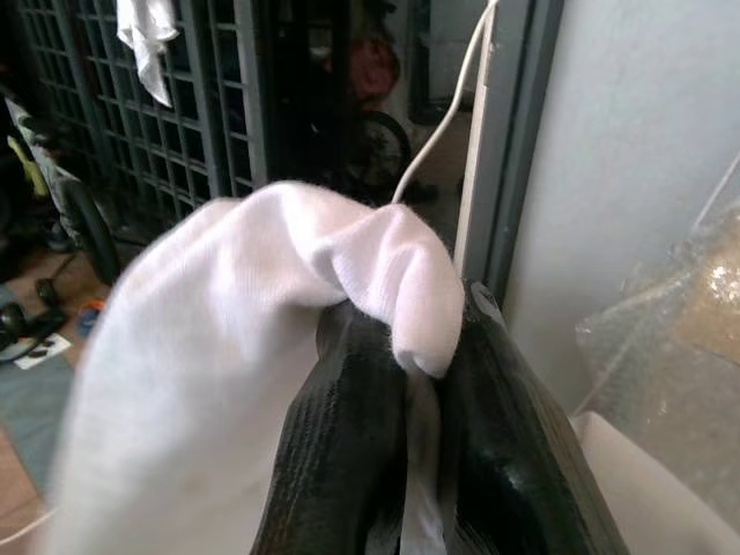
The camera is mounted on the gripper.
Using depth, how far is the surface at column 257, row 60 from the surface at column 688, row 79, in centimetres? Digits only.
89.1
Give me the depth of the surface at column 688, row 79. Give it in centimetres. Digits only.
59.2
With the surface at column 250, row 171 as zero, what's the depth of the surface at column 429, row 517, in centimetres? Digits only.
-121.4
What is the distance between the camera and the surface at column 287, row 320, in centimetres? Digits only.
8.4
